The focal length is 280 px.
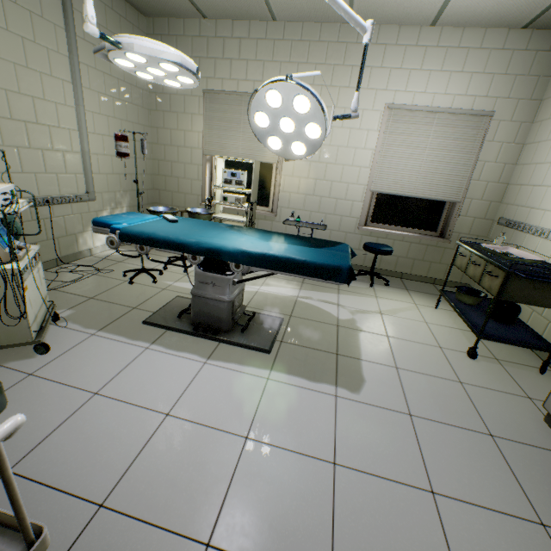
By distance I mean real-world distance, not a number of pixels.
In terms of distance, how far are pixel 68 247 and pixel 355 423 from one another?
3.88m

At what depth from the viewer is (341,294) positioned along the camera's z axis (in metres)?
3.65

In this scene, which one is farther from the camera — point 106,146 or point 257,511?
point 106,146

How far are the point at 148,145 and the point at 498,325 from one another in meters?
5.44

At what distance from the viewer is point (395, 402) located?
6.43 ft

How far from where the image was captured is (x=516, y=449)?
1707 mm

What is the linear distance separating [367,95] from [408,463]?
4250 mm

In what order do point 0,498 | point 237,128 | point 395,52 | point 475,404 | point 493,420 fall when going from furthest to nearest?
point 237,128 → point 395,52 → point 475,404 → point 493,420 → point 0,498

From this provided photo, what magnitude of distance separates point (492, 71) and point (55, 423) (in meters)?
5.53

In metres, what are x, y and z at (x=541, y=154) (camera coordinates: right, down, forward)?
(3.15, -1.43, 3.26)

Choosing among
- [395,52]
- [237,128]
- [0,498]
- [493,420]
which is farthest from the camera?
[237,128]

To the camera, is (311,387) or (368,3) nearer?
(311,387)

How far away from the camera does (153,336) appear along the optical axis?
2.36 metres

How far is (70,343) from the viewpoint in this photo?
2154 mm

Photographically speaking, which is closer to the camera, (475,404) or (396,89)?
(475,404)

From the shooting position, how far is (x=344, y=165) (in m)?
4.17

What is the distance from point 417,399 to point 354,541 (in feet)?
3.64

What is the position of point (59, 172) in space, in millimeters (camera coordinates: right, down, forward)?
(-2561, -1222, 3271)

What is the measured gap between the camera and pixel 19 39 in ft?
8.71

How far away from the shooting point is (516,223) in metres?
3.37

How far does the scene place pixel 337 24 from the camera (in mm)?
3631

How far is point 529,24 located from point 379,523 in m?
5.07

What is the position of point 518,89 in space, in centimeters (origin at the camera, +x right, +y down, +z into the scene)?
(305, -233, 345)
